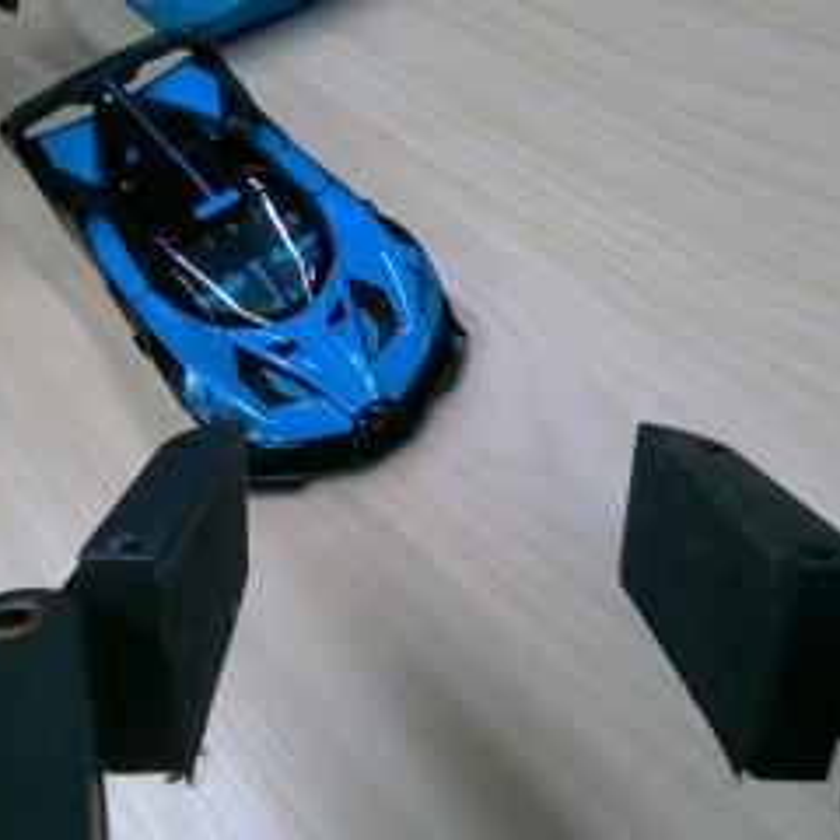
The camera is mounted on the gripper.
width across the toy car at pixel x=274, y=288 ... 6.3 centimetres.
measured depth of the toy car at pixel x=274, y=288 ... 18.0 centimetres.
